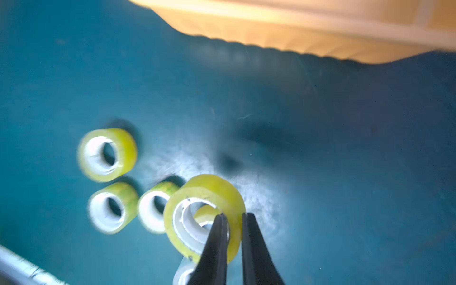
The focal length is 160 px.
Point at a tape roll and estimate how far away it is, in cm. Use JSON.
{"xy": [102, 171], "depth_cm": 15.7}
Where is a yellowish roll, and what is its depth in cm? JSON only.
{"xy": [208, 189], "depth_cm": 8.6}
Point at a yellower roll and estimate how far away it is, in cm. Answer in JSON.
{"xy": [151, 217], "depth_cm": 15.5}
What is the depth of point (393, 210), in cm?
14.3
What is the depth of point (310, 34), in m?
0.096
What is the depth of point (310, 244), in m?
0.153
